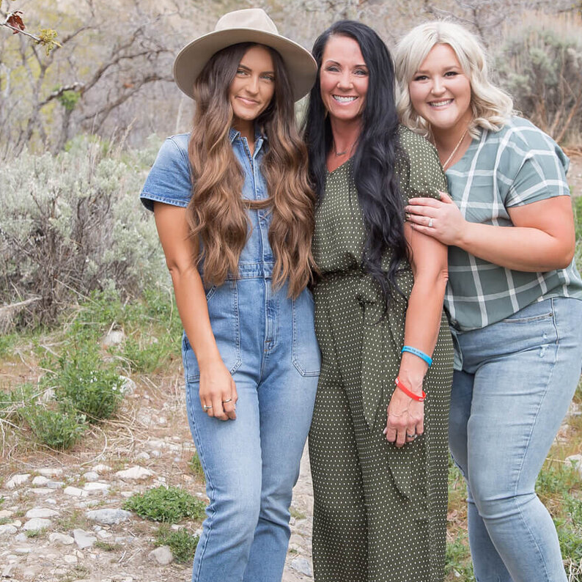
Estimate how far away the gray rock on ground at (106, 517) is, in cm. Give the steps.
Edge pixels: (86, 516), (131, 516)
Physical size ≈ 18.3 cm
Apparent size = 131 - 86 = 45 px
Focal length ≈ 940 px
Depth = focal length · physical size / apparent size = 940 · 18.3 / 45 = 382.3 cm
